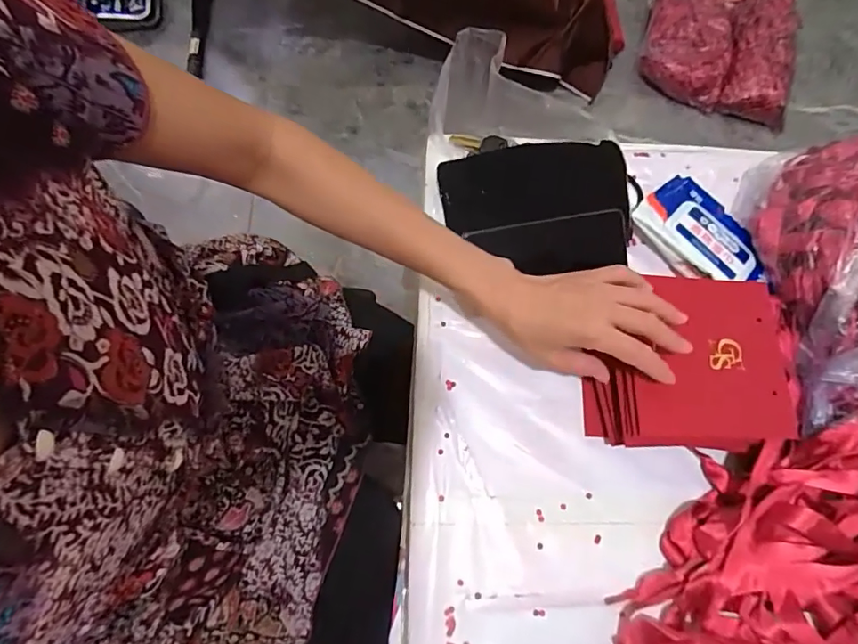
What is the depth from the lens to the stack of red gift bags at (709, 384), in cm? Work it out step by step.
Edge pixels: (581, 387), (794, 387)
True size across the line of sight ~ 19.4 cm
Size in pixels = 794 - 581 = 213 px
Focal length ~ 500 px
Depth = focal length * true size / size in pixels = 500 * 19.4 / 213 = 45.5 cm
